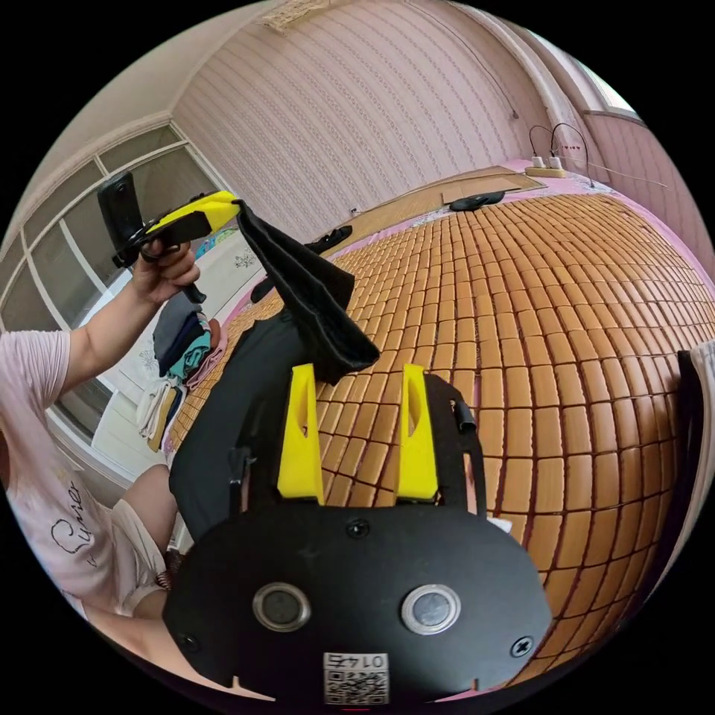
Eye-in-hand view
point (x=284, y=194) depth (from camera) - 147.3cm
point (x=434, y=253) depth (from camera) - 36.4cm
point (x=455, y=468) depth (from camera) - 6.2cm
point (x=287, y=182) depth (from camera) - 137.7cm
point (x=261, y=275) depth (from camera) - 165.0cm
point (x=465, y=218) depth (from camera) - 41.2cm
